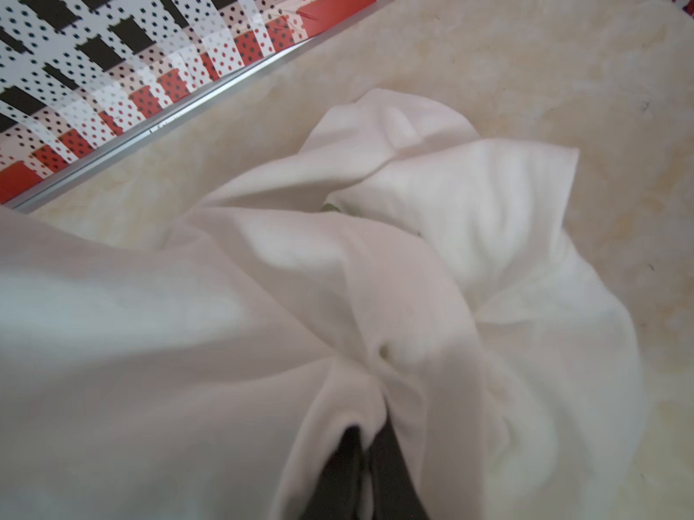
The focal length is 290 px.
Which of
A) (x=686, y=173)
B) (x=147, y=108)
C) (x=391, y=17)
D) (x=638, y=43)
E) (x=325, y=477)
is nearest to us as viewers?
(x=325, y=477)

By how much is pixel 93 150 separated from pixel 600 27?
42.7 cm

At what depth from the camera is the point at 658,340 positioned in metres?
0.123

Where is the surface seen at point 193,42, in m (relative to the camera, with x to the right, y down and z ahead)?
(-0.133, -0.178, 0.262)

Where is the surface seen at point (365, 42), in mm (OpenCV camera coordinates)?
(15, -157, 221)

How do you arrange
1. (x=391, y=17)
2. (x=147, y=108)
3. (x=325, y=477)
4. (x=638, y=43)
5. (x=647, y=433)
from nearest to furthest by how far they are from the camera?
(x=325, y=477)
(x=647, y=433)
(x=638, y=43)
(x=391, y=17)
(x=147, y=108)

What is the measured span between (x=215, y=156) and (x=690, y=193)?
0.960 feet

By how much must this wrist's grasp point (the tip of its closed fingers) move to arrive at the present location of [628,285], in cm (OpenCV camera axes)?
(13.0, -3.7, 3.6)

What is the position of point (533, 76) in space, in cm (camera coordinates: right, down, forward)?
(11.9, -10.9, 17.4)

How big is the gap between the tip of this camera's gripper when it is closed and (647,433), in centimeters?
12.5

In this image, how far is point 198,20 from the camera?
0.816 feet

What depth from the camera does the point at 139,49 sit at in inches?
10.06

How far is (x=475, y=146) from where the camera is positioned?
95 mm

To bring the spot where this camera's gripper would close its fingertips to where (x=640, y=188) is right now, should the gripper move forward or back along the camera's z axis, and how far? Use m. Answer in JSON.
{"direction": "forward", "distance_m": 0.045}

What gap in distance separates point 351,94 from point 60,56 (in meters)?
0.234

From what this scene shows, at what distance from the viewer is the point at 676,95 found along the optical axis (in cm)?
14.7

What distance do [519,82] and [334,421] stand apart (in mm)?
210

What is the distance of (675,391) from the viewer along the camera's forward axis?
0.382ft

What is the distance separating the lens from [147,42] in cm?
25.3

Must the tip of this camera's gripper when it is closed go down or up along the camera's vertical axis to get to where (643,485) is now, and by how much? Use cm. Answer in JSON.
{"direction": "down", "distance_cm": 3.9}

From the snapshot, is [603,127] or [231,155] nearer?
[603,127]

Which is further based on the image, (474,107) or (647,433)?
(474,107)

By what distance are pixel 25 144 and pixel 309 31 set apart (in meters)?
0.280

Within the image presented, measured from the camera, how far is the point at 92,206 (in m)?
0.252

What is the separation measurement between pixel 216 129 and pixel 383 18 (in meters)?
0.154

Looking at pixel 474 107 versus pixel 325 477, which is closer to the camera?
pixel 325 477

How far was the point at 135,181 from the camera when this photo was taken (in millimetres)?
246
